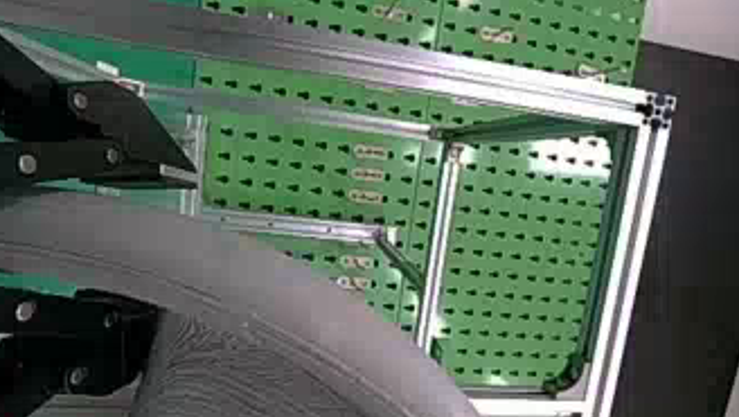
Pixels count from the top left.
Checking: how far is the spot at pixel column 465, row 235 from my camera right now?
~45.1 inches
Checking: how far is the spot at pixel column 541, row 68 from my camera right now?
~44.7 inches
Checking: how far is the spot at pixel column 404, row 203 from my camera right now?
~43.9 inches
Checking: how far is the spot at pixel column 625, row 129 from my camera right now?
~11.2 inches
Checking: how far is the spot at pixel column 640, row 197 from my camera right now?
~11.0 inches
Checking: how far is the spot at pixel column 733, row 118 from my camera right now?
~51.2 inches
